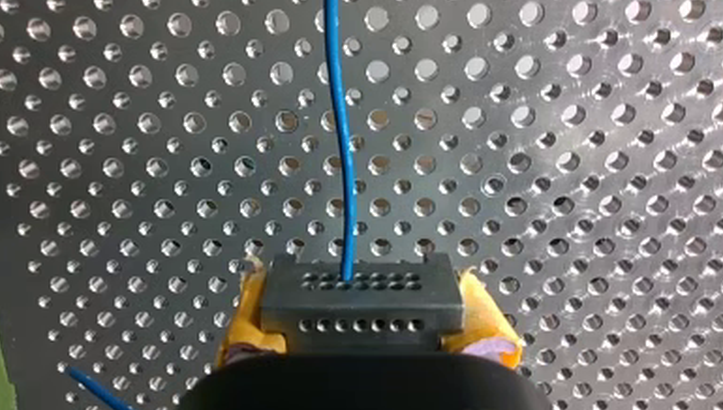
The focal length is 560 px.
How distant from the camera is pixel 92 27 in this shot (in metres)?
0.232

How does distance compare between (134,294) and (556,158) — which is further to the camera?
(134,294)

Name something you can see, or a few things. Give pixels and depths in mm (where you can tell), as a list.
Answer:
- black connector (359, 307): 113 mm
- thin blue cable (338, 117)

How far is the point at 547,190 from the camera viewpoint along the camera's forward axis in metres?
0.250

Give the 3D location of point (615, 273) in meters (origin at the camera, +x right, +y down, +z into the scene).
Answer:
(0.117, 0.032, 0.263)

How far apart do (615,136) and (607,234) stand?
45 millimetres

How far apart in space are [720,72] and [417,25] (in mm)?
122

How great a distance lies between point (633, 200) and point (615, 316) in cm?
5.9

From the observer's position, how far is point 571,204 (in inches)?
9.95

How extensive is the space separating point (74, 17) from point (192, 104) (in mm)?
57

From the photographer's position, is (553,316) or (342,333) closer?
(342,333)

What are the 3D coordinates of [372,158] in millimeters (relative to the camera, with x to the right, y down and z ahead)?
(5, -20, 249)

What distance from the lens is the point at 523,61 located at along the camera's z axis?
23.2cm

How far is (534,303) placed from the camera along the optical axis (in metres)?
0.273

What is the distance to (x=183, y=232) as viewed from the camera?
10.42 inches

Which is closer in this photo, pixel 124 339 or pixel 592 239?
pixel 592 239

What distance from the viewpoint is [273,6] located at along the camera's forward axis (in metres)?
0.227

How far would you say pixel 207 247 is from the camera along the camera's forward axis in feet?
0.882
